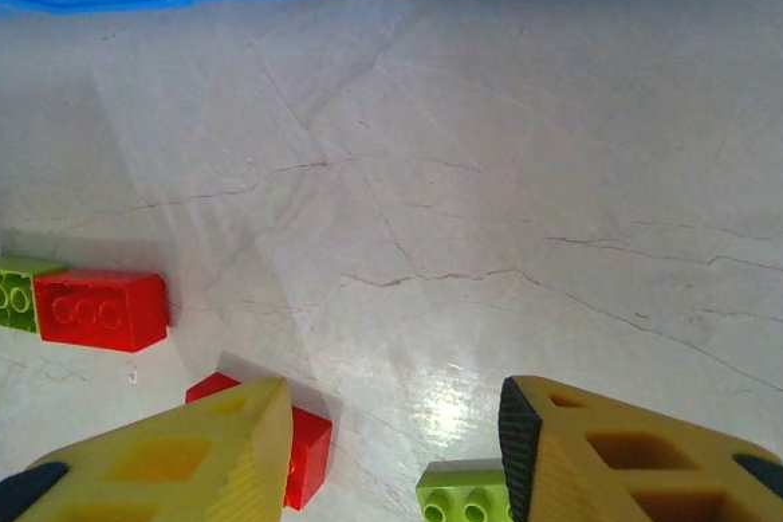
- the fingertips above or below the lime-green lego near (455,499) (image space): above
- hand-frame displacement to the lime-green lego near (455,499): right by 0.02 m, down by 0.11 m and forward by 0.06 m
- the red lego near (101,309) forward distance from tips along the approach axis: 0.12 m
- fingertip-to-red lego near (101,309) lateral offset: left by 0.13 m
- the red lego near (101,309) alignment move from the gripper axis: left by 0.13 m and down by 0.07 m
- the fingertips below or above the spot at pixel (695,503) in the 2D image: above
